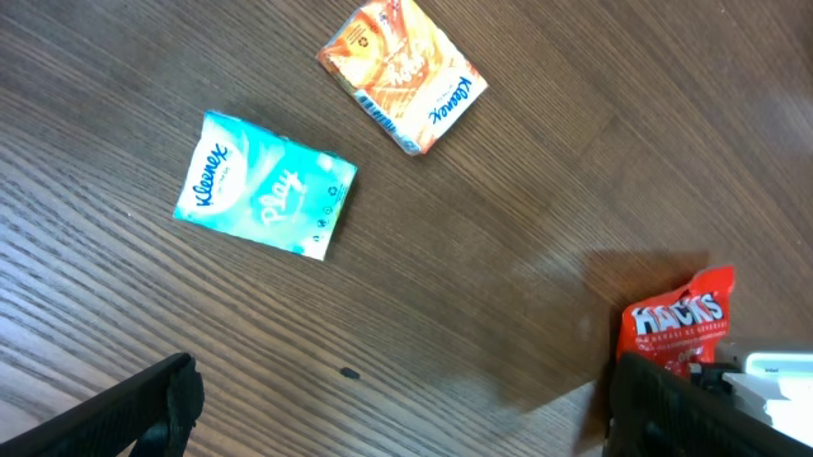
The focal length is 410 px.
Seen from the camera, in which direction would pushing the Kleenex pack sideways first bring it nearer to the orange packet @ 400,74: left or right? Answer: right
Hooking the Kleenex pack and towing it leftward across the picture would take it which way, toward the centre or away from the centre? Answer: away from the centre
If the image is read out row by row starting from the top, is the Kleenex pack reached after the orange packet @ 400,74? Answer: yes
